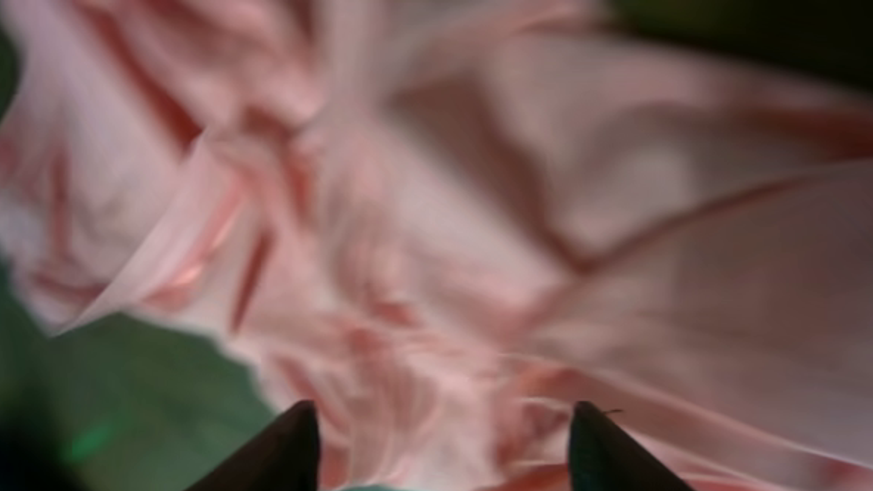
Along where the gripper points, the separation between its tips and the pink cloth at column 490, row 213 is 6 cm.
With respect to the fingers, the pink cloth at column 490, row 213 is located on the right.
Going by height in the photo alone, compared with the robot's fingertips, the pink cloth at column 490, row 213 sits higher.
